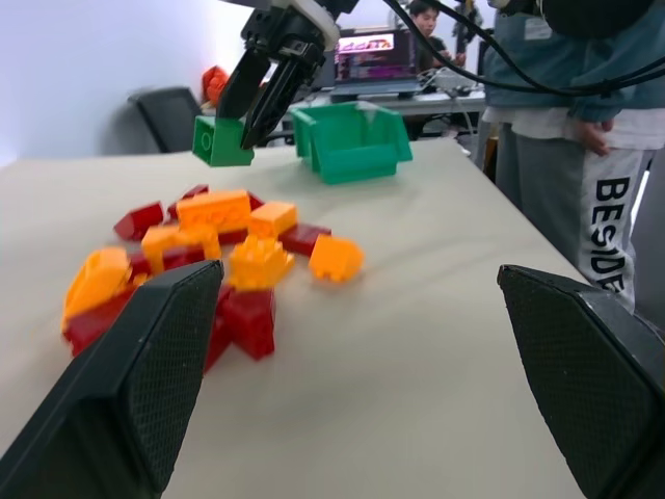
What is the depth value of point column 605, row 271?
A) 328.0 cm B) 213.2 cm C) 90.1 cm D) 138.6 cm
C)
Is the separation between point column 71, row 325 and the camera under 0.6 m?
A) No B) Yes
B)
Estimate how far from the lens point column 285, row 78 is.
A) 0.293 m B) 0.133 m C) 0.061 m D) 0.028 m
A)
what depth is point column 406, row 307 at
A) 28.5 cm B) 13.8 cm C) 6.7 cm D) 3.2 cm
A)
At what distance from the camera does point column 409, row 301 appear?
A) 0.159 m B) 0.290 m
B)
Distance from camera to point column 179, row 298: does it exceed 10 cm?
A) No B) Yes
A)
